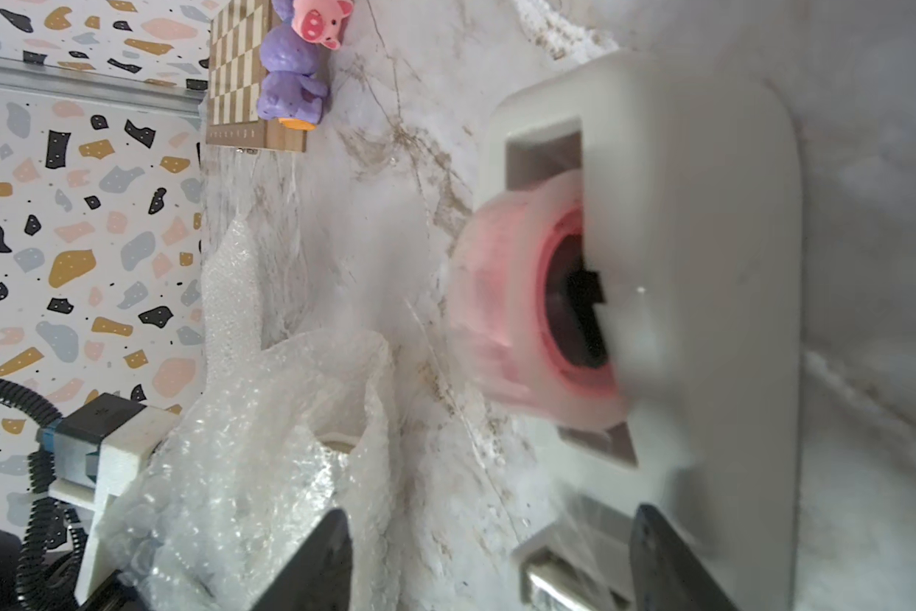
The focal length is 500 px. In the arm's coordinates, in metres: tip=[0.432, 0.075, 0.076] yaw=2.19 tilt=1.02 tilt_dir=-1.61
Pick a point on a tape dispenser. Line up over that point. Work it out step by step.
Tape dispenser: at (704, 286)
Going straight down, the gripper lands at: (598, 497)
Offset right in the picture ≈ 0.031 m
Offset up in the picture ≈ 0.044 m
Picture right, in the arm's axes = (cos(yaw), sin(yaw)) = (cos(2.19), sin(2.19)) = (-0.580, 0.814)
Picture up, in the arm's axes = (-sin(yaw), cos(yaw)) = (-0.814, -0.580)
Move = offset right · picture right + offset up · picture up = 0.031 · (-0.580, 0.814) + 0.044 · (-0.814, -0.580) = (-0.054, 0.000) m
Target = tip + move = (0.432, 0.075) + (-0.054, 0.000) = (0.378, 0.075) m
Distance to move = √((-0.054)² + 0.000²) = 0.054 m
Already lined up (within 0.02 m)? 0.054 ≥ 0.02, so no
